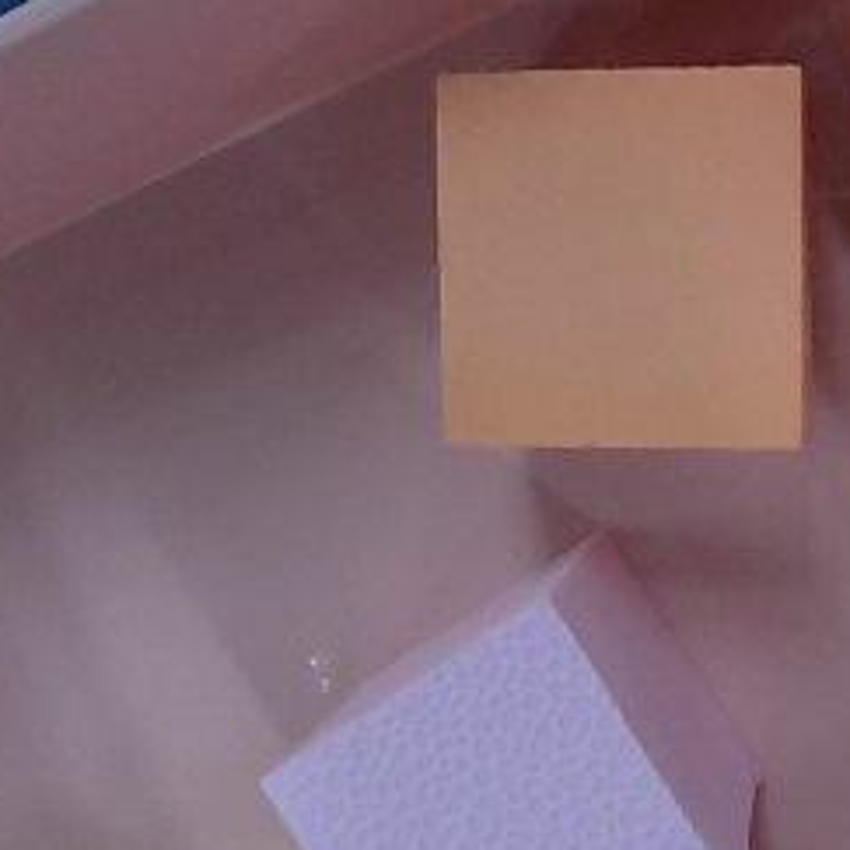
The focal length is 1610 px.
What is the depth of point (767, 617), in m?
0.333
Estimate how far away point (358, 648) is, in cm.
34.7
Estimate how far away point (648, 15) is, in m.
0.327
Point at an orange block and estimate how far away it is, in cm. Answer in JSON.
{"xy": [624, 208], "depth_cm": 27.0}
